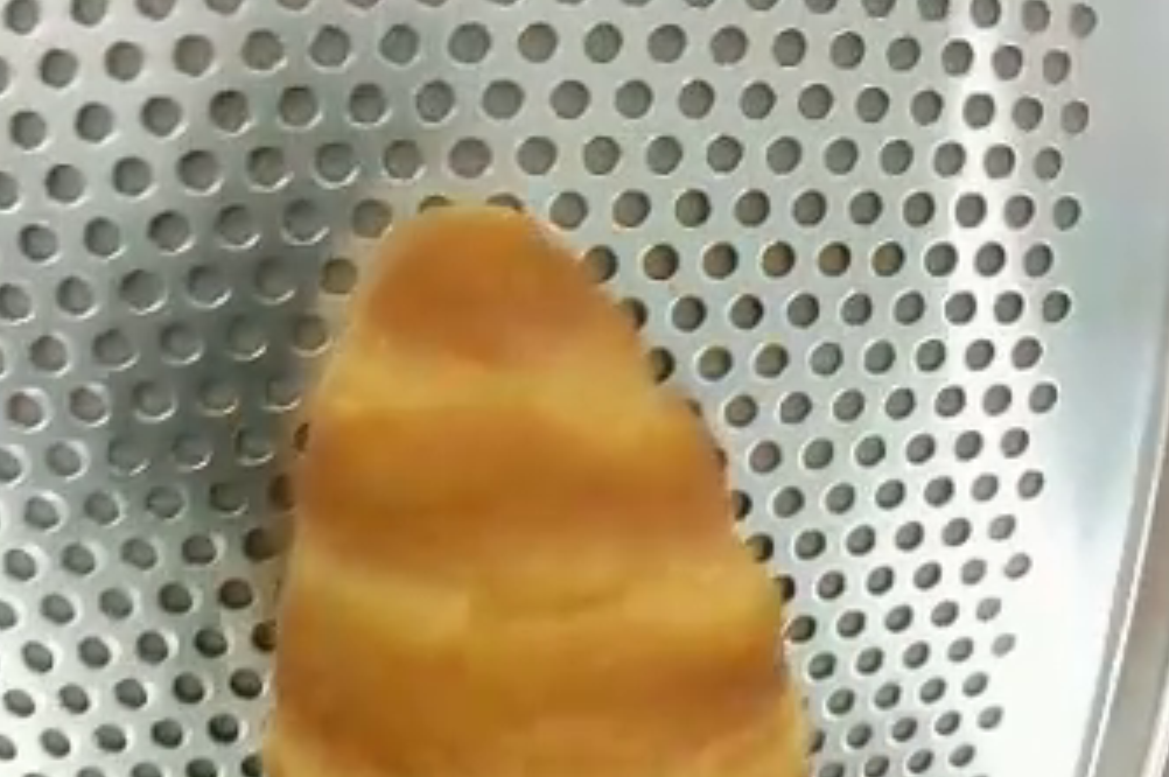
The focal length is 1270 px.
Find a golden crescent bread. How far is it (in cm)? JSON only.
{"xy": [530, 691], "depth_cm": 13.1}
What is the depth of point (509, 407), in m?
0.129
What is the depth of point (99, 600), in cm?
16.3
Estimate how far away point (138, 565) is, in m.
0.162
